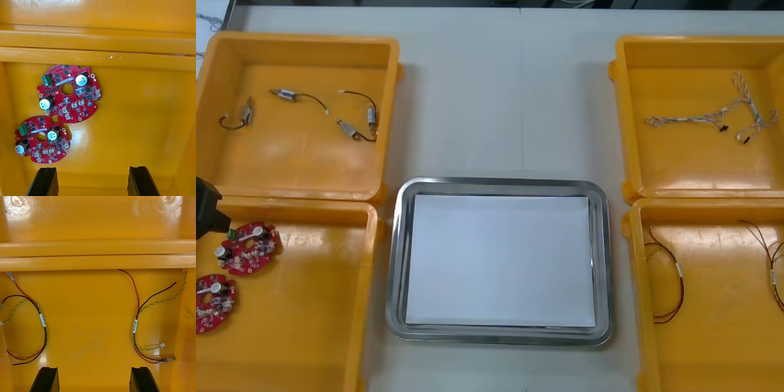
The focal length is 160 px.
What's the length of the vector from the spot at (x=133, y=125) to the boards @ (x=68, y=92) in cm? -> approximately 12.0 centimetres
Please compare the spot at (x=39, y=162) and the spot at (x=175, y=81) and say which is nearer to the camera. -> the spot at (x=175, y=81)
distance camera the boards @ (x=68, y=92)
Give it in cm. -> approximately 24.1 centimetres
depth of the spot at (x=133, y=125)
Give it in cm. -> approximately 27.1 centimetres
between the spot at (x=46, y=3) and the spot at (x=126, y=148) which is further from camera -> the spot at (x=126, y=148)
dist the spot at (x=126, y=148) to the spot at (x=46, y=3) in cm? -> approximately 25.8 centimetres
